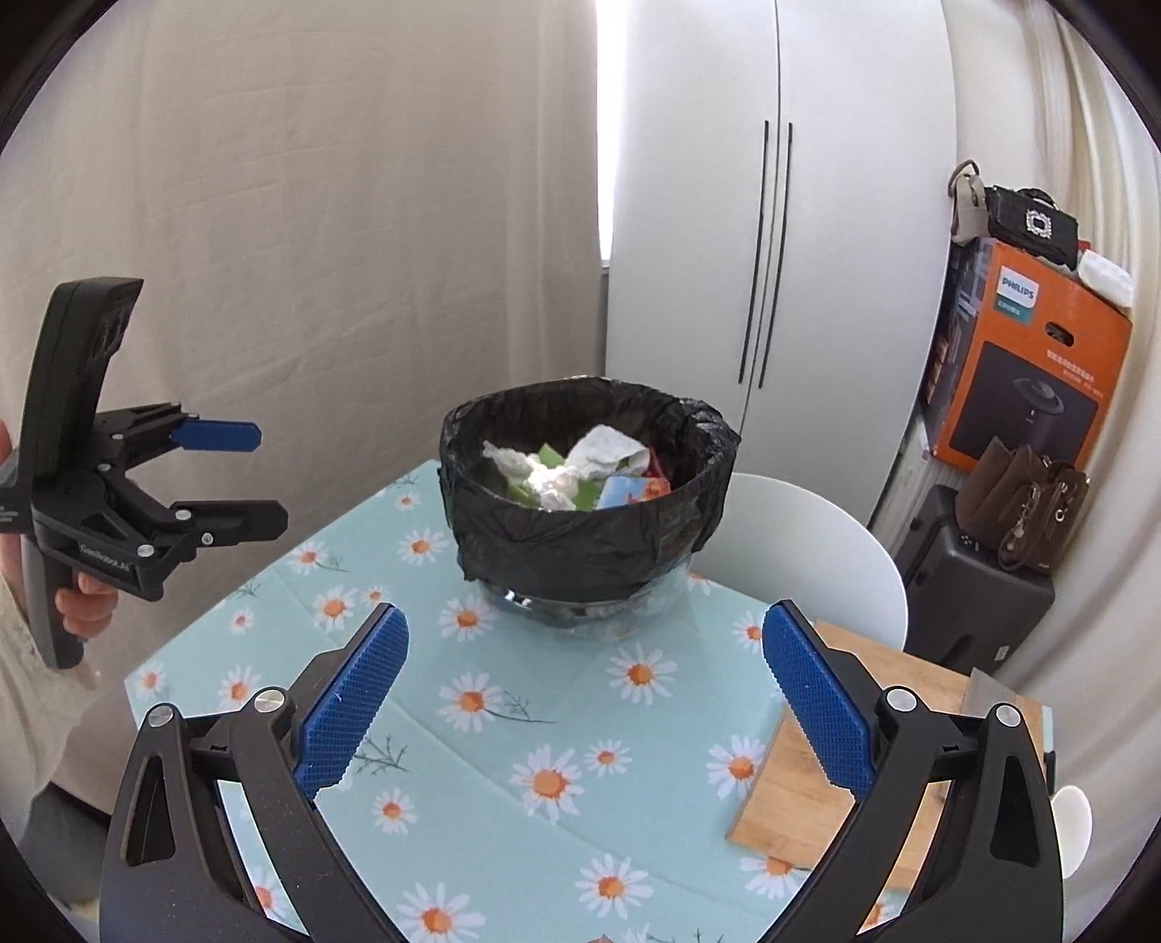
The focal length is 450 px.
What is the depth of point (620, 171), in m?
1.103
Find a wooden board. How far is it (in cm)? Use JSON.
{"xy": [792, 813], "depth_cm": 24.8}
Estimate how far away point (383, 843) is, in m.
0.238
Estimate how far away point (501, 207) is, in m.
0.858
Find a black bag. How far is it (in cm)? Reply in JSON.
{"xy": [586, 558], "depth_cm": 30.3}
